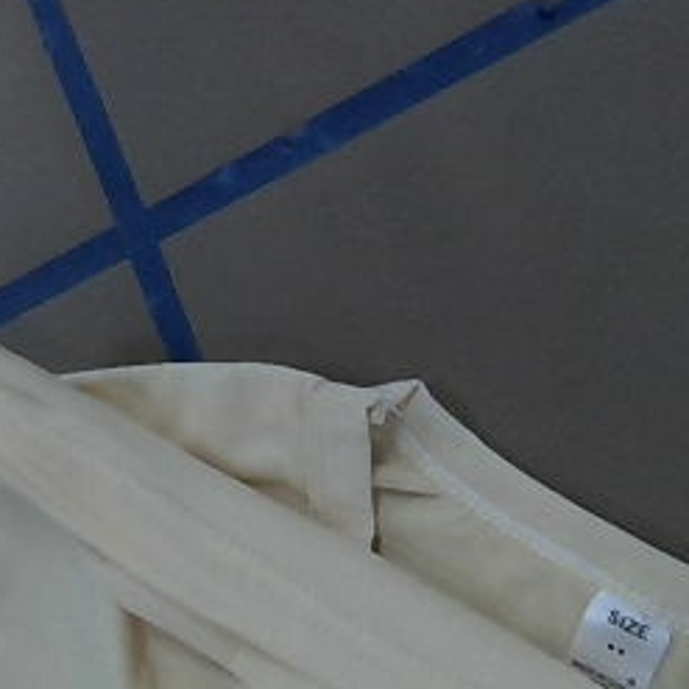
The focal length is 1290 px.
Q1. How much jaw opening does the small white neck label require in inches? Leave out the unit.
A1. 0.8

